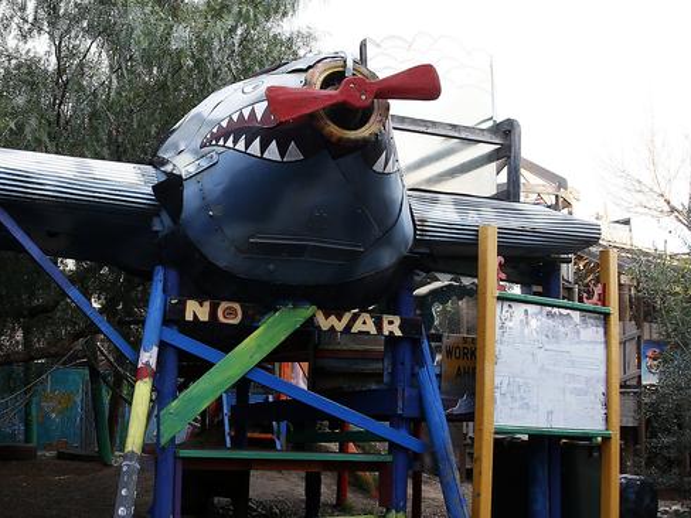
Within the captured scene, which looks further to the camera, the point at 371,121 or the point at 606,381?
the point at 606,381

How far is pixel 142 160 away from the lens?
9574mm

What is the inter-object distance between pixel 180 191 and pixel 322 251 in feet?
3.22

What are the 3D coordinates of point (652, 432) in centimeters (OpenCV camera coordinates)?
(436, 247, 1355)

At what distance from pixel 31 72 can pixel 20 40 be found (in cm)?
57

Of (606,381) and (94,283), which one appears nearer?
(606,381)

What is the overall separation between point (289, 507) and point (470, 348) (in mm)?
5076

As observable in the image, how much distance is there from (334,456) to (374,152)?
2.21 metres

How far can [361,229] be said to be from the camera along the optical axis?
5989 millimetres

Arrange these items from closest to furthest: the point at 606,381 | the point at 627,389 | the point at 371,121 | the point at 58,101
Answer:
1. the point at 371,121
2. the point at 606,381
3. the point at 58,101
4. the point at 627,389

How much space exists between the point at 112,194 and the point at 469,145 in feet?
10.6

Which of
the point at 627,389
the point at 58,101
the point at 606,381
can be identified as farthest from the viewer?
the point at 627,389

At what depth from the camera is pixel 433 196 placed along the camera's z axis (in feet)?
23.1

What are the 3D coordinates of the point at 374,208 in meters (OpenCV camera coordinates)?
(0.18, -0.32, 5.93)

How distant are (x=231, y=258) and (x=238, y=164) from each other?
62 centimetres

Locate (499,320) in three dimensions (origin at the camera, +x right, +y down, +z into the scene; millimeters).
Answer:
(1023, 411, 6303)

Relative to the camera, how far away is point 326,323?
6361mm

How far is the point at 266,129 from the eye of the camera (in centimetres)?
562

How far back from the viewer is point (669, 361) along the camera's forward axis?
1067cm

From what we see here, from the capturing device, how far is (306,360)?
27.2 ft

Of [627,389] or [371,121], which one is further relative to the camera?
[627,389]

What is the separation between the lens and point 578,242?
23.6 ft

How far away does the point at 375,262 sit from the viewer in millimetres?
6255
